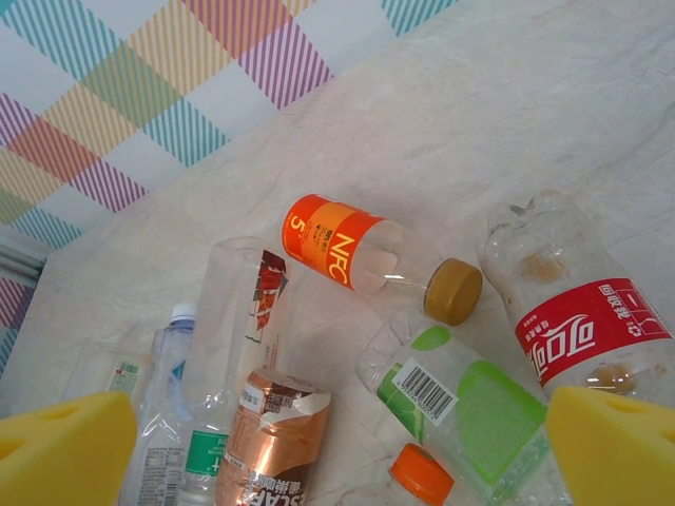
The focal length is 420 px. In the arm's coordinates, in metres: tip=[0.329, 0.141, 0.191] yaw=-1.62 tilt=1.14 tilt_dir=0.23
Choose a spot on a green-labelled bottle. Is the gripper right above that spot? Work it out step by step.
Green-labelled bottle: pixel (454, 405)
Spot straight below the gripper: (487, 469)
Error right in the image ≈ -0.009 m
Error up in the image ≈ 0.029 m
Image right, in the arm's axes = (cos(yaw), sin(yaw)) = (cos(-1.62), sin(-1.62)) = (-0.049, -0.999)
Image up, in the arm's axes = (-sin(yaw), cos(yaw)) = (0.999, -0.049)
Move = error right × image right + error up × image up = -0.009 × (-0.049, -0.999) + 0.029 × (0.999, -0.049) = (0.029, 0.008) m
Target = tip + move = (0.329, 0.141) + (0.029, 0.008) = (0.358, 0.149) m
Length of the move = √(0.029² + 0.008²) = 0.030 m
Lined up (within 0.02 m)? 0.030 ≥ 0.02, so no
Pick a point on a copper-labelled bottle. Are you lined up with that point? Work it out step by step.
Copper-labelled bottle: pixel (276, 444)
Spot straight below the gripper: (487, 469)
Error right in the image ≈ -0.121 m
Error up in the image ≈ 0.023 m
Image right, in the arm's axes = (cos(yaw), sin(yaw)) = (cos(-1.62), sin(-1.62)) = (-0.049, -0.999)
Image up, in the arm's axes = (-sin(yaw), cos(yaw)) = (0.999, -0.049)
Move = error right × image right + error up × image up = -0.121 × (-0.049, -0.999) + 0.023 × (0.999, -0.049) = (0.029, 0.120) m
Target = tip + move = (0.329, 0.141) + (0.029, 0.120) = (0.358, 0.261) m
Length of the move = √(0.029² + 0.120²) = 0.123 m
Lined up (within 0.02 m)? 0.123 ≥ 0.02, so no
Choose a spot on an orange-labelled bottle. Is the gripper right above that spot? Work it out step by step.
Orange-labelled bottle: pixel (343, 242)
Spot straight below the gripper: (487, 469)
Error right in the image ≈ -0.066 m
Error up in the image ≈ 0.145 m
Image right, in the arm's axes = (cos(yaw), sin(yaw)) = (cos(-1.62), sin(-1.62)) = (-0.049, -0.999)
Image up, in the arm's axes = (-sin(yaw), cos(yaw)) = (0.999, -0.049)
Move = error right × image right + error up × image up = -0.066 × (-0.049, -0.999) + 0.145 × (0.999, -0.049) = (0.148, 0.059) m
Target = tip + move = (0.329, 0.141) + (0.148, 0.059) = (0.477, 0.200) m
Length of the move = √(0.148² + 0.059²) = 0.159 m
Lined up (within 0.02 m)? 0.159 ≥ 0.02, so no
